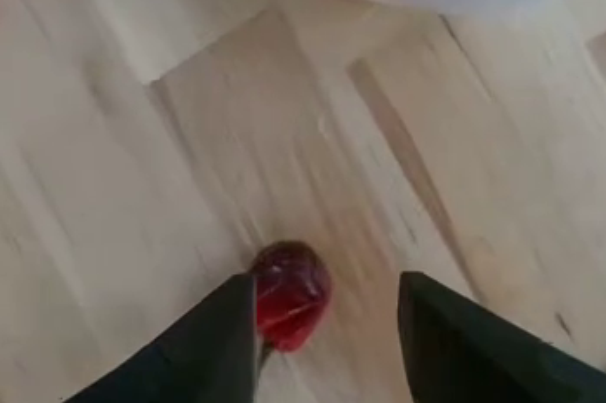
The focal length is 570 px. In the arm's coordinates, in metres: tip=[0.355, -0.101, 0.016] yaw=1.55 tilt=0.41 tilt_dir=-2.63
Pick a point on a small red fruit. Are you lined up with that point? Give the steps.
Small red fruit: pixel (290, 294)
Where the gripper would land: (349, 277)
Error right in the picture: about -0.013 m
Error up in the picture: about -0.003 m
Picture right, in the arm's axes = (cos(yaw), sin(yaw)) = (cos(1.55), sin(1.55)) = (0.021, 1.000)
Picture up, in the arm's axes = (-sin(yaw), cos(yaw)) = (-1.000, 0.021)
Move = error right * picture right + error up * picture up = -0.013 * (0.021, 1.000) + (-0.003) * (-1.000, 0.021) = (0.003, -0.013) m
Goal = tip + move = (0.355, -0.101) + (0.003, -0.013) = (0.358, -0.114) m
Length of the move = sqrt(0.003^2 + (-0.013)^2) = 0.013 m
Lined up (within 0.02 m)? 0.013 < 0.02, so yes
